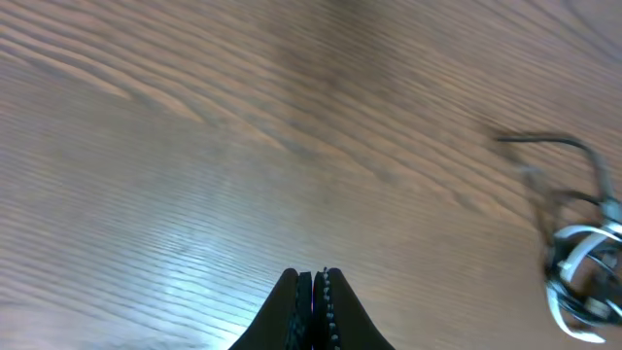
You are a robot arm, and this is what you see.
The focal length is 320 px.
> How far is the surface at (416, 162) from me, looking through this camera?
298 mm
> Would you say the surface at (207, 261) sits under 600 mm away from the camera?
yes
> depth from camera for the surface at (400, 103)
295 mm
